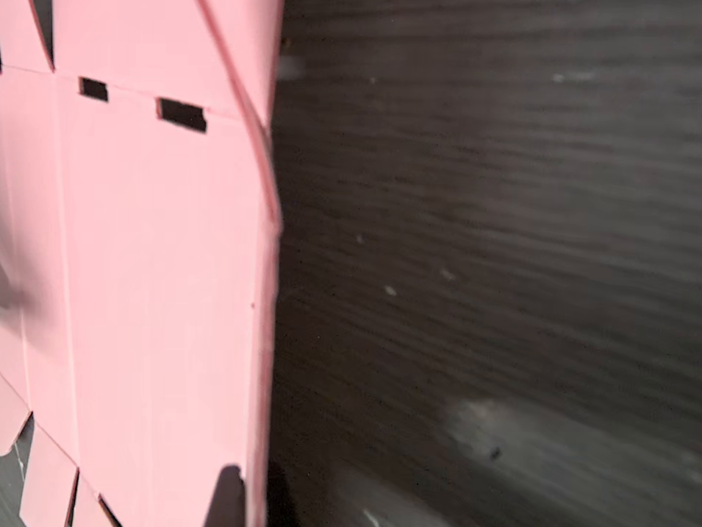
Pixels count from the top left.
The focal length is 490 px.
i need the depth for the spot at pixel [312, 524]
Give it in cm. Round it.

8 cm

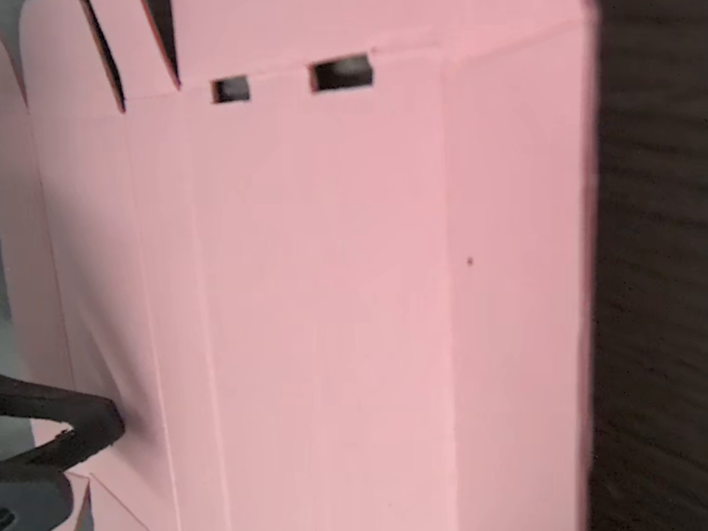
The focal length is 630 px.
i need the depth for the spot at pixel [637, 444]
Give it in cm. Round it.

8 cm

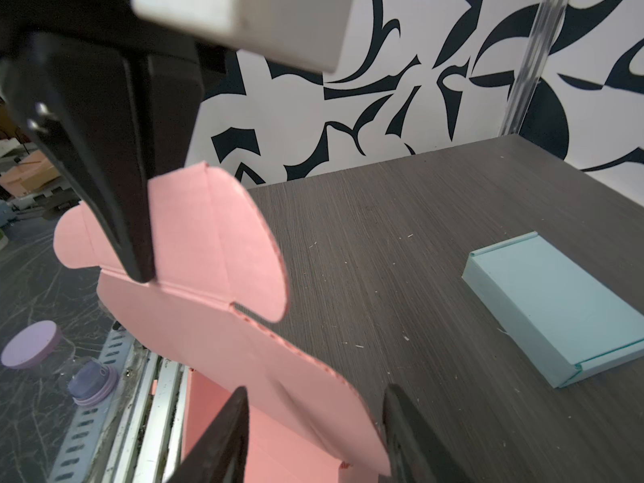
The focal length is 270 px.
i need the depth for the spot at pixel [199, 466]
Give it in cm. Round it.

6 cm

